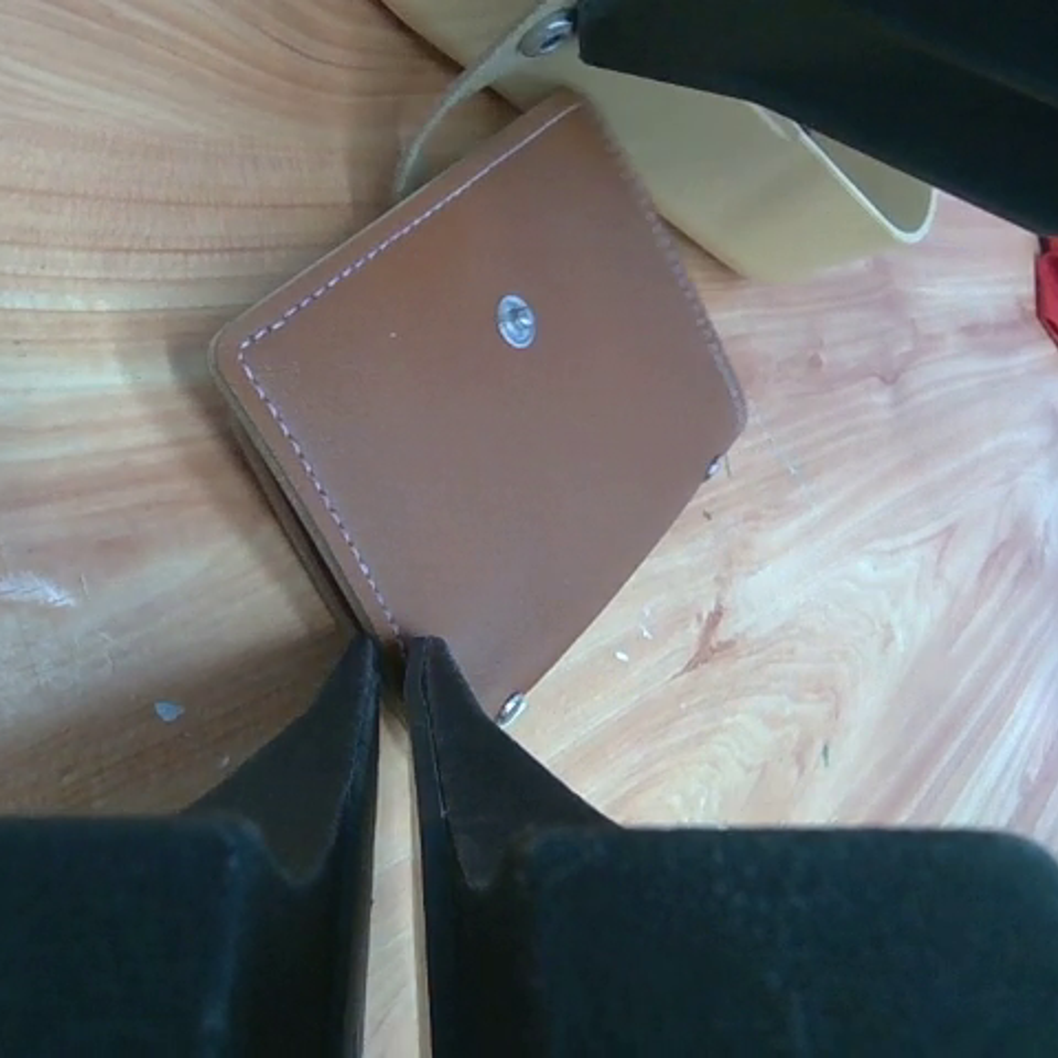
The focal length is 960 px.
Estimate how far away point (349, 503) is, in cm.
14.4
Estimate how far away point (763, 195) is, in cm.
20.8
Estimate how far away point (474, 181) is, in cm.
16.3
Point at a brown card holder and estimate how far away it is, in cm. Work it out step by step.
Position in the image: (481, 386)
Endpoints: (371, 225), (625, 580)
Span in the image = sqrt((625 - 371)**2 + (580 - 225)**2) = 437 px
Real span ~ 8.0 cm
Distance from the camera = focal length * real span / span in the image = 960 * 8.0 / 437 = 17.6 cm
